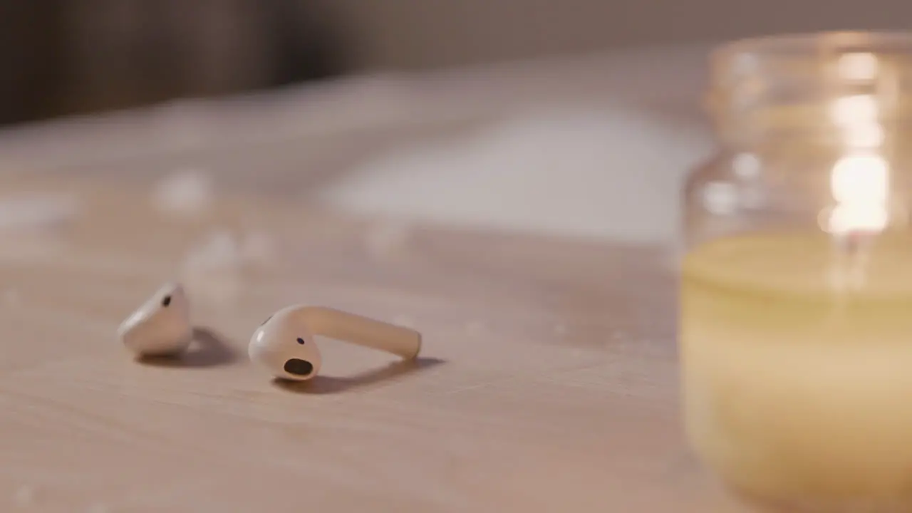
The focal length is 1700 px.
Tell me the distance between the camera and the white wireless earbud at (309, 322).
Answer:
In this image, the depth of the white wireless earbud at (309, 322) is roughly 35.8 centimetres.
How wide should I open the fingers to get around the white wireless earbud at (309, 322)?
Answer:
The real-world width of the white wireless earbud at (309, 322) is close to 1.4 centimetres.
